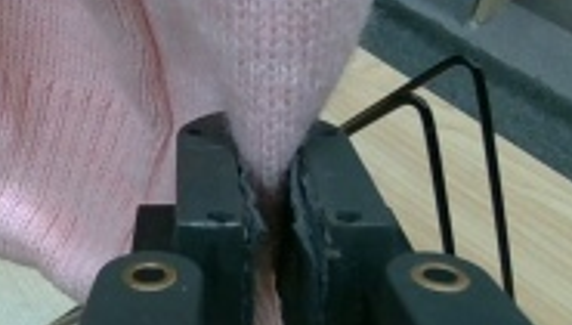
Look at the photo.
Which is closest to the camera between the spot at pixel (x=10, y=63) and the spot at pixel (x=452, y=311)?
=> spot at pixel (x=452, y=311)
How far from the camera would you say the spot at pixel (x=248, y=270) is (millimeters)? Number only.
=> 81
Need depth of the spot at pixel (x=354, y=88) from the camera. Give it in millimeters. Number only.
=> 455
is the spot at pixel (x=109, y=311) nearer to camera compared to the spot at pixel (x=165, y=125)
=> Yes.
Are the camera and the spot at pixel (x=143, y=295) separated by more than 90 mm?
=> No.
